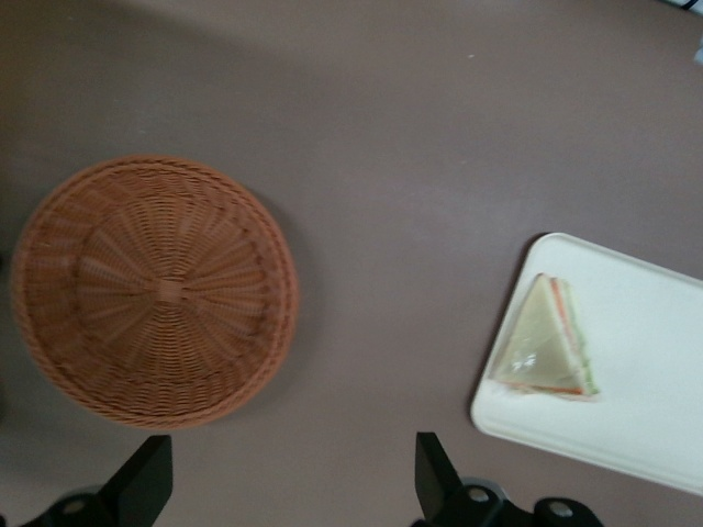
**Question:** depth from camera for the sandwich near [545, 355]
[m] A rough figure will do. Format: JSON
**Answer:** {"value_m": 0.52}

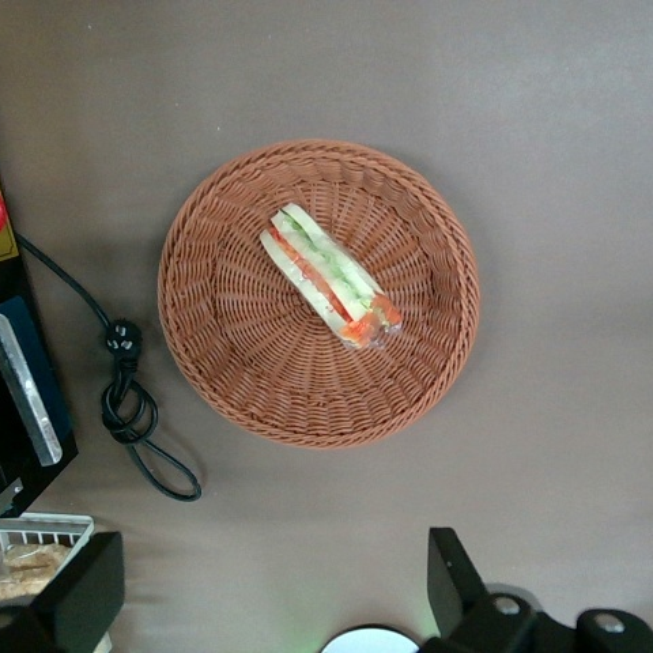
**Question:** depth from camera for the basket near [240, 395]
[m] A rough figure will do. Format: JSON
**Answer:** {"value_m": 0.52}

